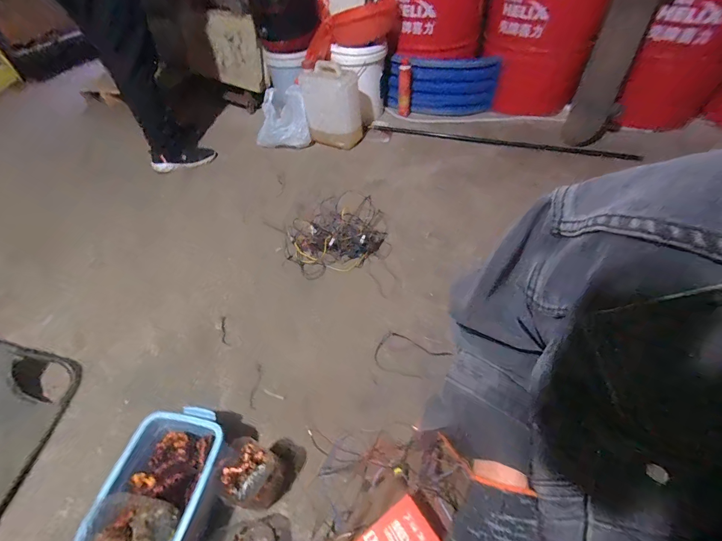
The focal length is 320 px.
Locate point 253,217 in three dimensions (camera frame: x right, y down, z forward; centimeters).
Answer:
(-44.8, -22.3, 134.3)

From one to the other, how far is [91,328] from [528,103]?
2.334m

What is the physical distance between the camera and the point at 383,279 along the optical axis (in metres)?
1.123

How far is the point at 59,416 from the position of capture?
88.7cm

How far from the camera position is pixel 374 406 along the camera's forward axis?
2.749 feet

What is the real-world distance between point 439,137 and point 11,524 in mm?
1954

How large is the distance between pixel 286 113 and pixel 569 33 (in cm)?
132.5

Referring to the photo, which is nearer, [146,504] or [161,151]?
[146,504]

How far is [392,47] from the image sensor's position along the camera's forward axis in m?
1.608

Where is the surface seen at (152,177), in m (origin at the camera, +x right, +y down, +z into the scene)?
(-1.011, -0.452, 1.554)

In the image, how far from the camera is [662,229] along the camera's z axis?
0.539 feet

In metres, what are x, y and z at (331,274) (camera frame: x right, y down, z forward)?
(-0.100, 0.015, 1.095)

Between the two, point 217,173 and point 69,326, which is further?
point 217,173

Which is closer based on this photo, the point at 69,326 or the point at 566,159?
the point at 69,326

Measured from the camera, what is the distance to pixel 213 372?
3.047ft

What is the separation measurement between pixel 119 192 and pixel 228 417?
4.105ft

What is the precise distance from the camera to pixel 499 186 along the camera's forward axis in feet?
4.671

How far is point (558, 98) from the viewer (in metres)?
1.790

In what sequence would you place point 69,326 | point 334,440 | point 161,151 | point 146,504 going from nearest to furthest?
point 146,504 < point 334,440 < point 69,326 < point 161,151

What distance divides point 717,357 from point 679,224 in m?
0.066

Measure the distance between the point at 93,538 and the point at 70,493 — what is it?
0.326m

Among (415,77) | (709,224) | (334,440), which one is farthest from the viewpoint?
(415,77)

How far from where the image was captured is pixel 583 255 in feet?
0.694
